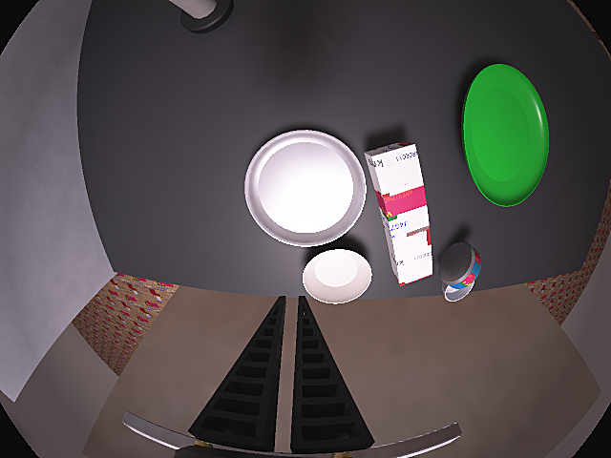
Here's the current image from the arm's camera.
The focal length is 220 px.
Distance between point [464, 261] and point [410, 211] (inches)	6.0 inches
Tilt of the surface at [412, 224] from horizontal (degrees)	0°
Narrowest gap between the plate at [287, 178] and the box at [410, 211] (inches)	0.5 inches
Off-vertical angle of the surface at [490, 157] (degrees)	90°
